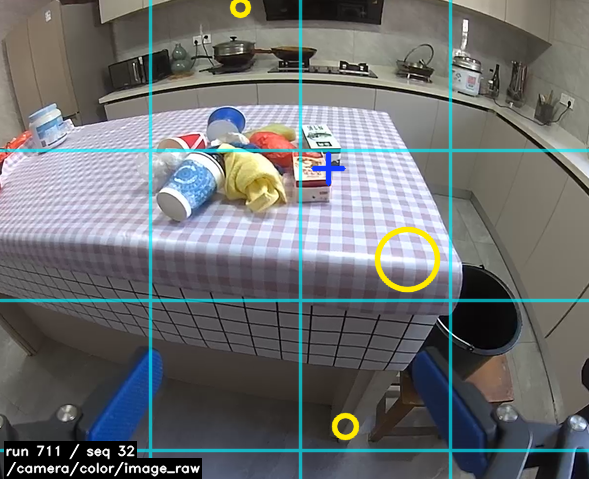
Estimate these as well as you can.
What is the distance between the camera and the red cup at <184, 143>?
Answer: 49.8 cm
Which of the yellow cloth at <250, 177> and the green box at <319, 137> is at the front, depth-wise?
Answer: The yellow cloth
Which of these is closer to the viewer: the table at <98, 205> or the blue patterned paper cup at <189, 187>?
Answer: The blue patterned paper cup
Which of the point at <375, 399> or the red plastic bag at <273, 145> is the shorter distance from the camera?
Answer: The red plastic bag at <273, 145>
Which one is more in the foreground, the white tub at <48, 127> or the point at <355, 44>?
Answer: The white tub at <48, 127>
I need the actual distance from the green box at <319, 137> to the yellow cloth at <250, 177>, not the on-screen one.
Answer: 20.2 cm
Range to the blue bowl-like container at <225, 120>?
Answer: 56.0 cm
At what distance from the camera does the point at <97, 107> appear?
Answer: 206.6 cm
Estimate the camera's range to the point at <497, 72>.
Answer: 170.4 cm
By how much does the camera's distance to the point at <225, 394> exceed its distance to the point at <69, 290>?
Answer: 55.7 cm
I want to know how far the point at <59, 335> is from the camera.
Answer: 106.7 cm
